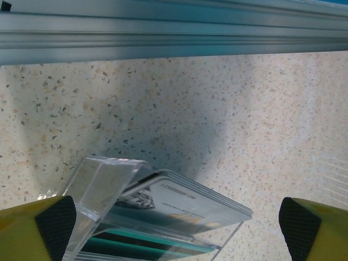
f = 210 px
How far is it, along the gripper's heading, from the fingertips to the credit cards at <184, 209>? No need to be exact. The credit cards at <184, 209> is 0.02 meters ahead.
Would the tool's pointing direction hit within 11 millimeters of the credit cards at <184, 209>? No.
